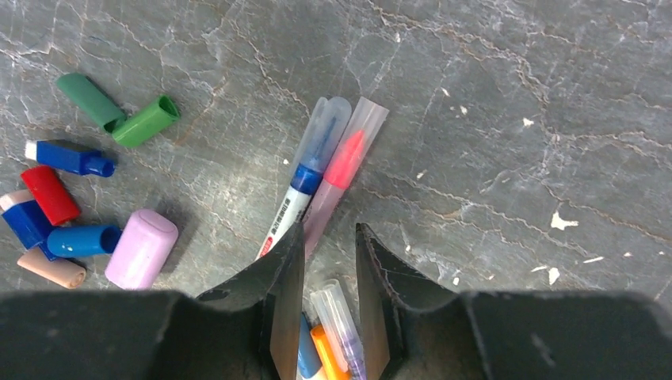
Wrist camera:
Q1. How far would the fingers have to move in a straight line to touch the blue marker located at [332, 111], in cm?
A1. 5.2

